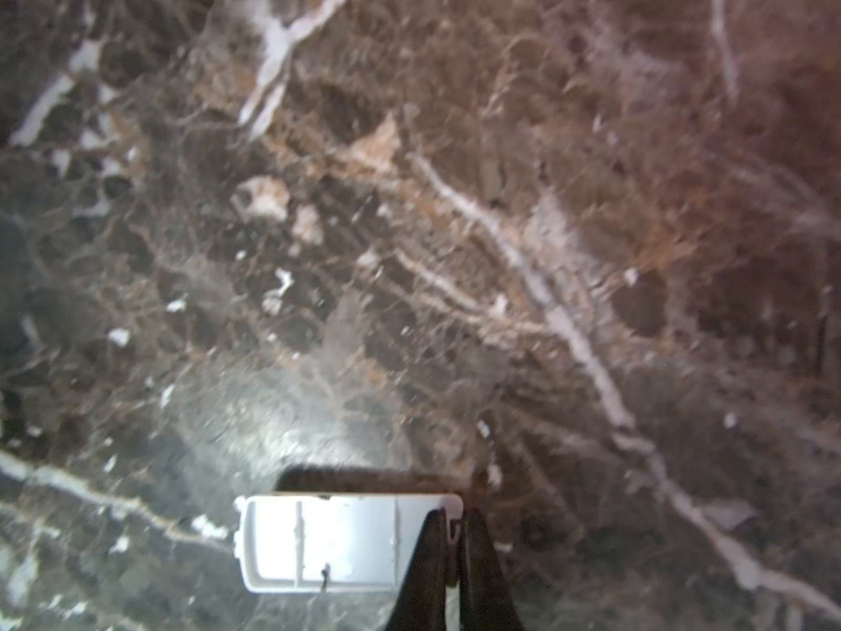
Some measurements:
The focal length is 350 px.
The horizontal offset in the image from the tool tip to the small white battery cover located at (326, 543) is 1.4 inches left.
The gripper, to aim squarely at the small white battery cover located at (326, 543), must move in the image down.
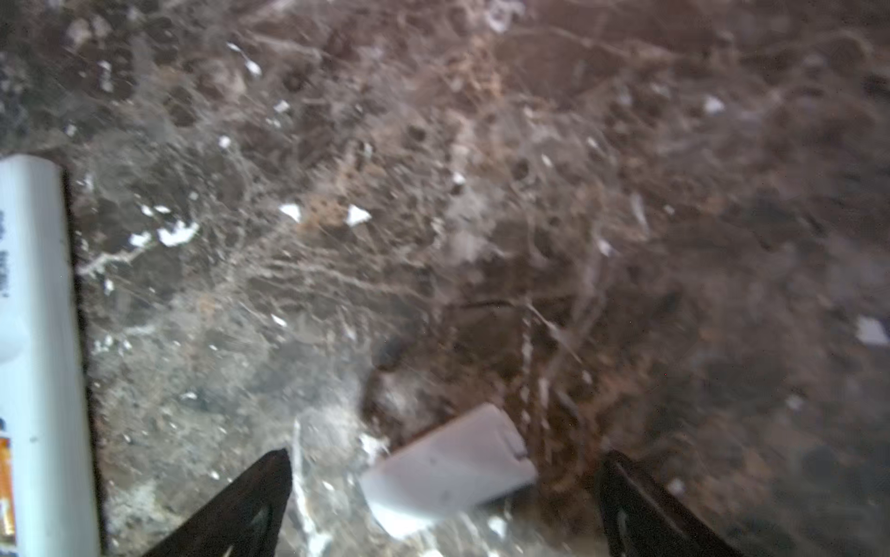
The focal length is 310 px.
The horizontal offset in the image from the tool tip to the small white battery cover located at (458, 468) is 0.3 inches right.
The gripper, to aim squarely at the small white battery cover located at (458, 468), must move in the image down.
